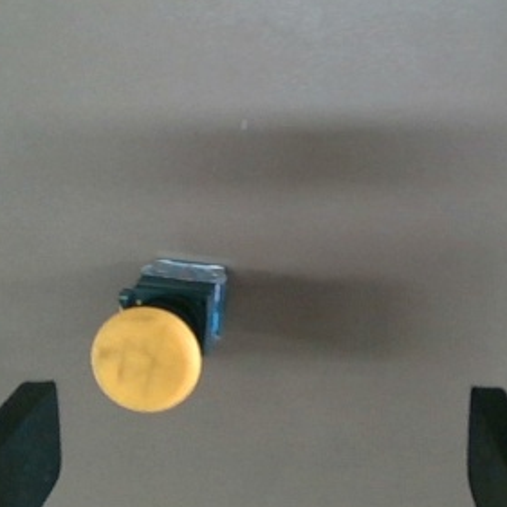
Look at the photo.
Prompt: Tell me how wide the yellow button is. Give it in millimeters. Answer in JSON.
Response: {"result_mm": 39}

Prompt: Range to the yellow button? Give it in millimeters. Answer in JSON.
Response: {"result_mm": 248}

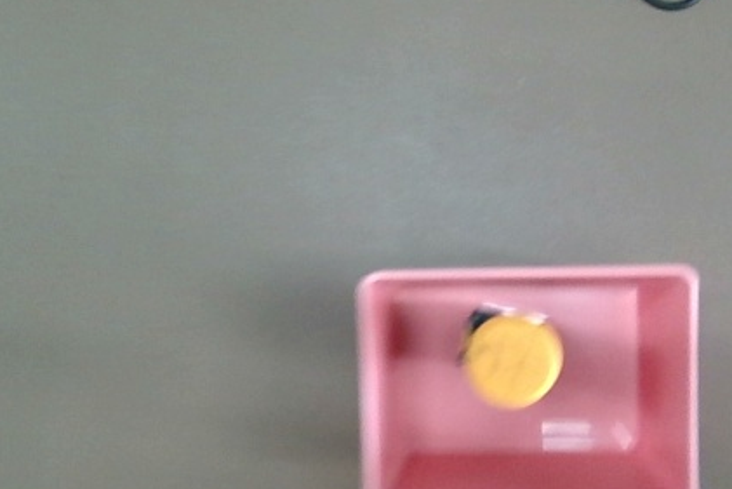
Prompt: Range to the yellow button? Give it in millimeters. Answer in JSON.
Response: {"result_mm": 279}

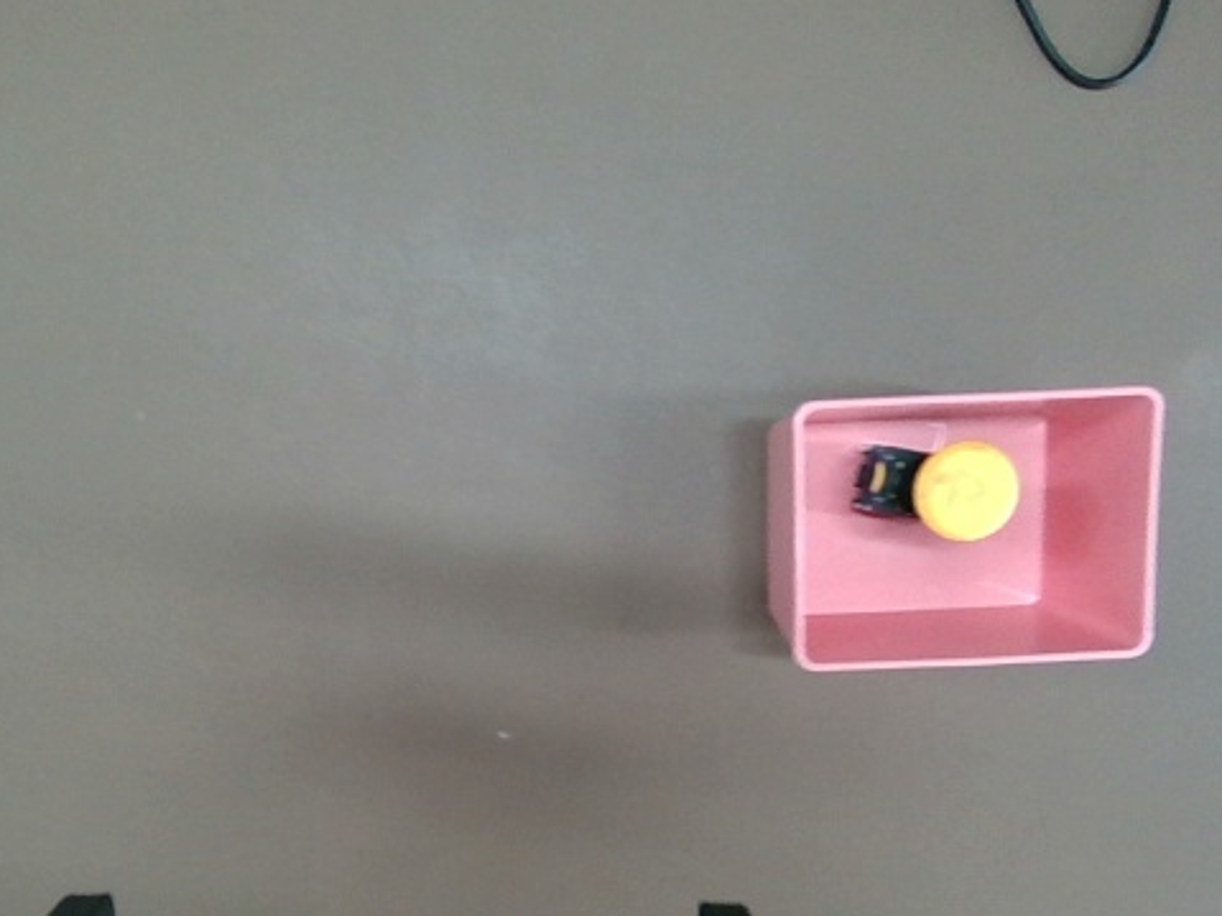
Prompt: Range to the yellow button? Give it in millimeters. Answer in JSON.
Response: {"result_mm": 381}

